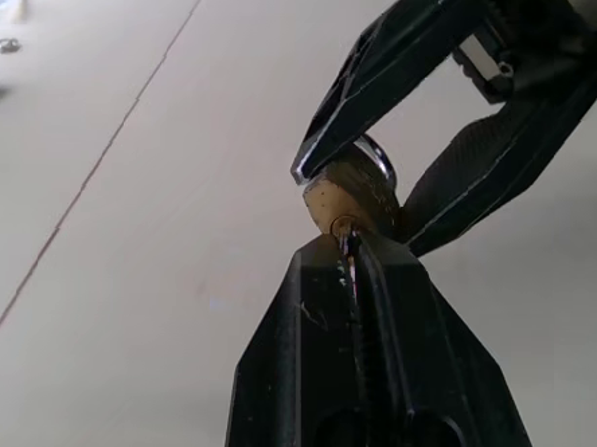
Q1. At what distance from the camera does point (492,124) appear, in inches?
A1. The depth is 5.2 in.

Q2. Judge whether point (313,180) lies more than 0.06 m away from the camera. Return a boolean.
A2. True

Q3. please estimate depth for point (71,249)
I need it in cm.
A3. Its depth is about 25.8 cm.

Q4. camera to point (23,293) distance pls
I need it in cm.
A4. It's roughly 23.7 cm from the lens.

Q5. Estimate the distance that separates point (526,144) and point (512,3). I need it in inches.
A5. roughly 1.4 in

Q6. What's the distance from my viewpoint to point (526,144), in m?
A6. About 0.121 m.

